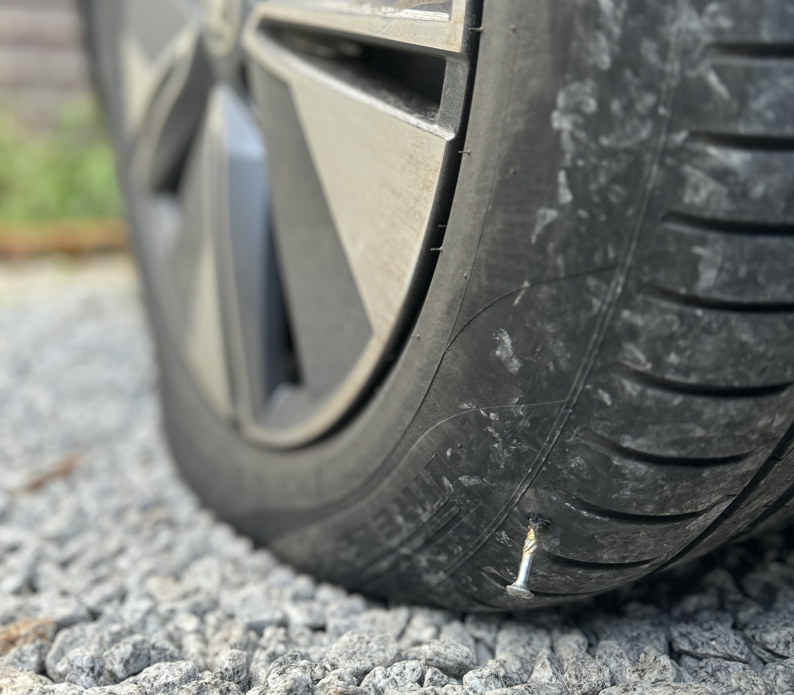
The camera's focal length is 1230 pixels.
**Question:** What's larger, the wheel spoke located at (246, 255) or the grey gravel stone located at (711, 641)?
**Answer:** wheel spoke

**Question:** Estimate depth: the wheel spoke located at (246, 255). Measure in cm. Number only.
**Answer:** 60.4

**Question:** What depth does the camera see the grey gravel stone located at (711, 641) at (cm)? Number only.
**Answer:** 44.7

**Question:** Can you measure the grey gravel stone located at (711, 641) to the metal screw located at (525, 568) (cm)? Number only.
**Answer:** 8.1

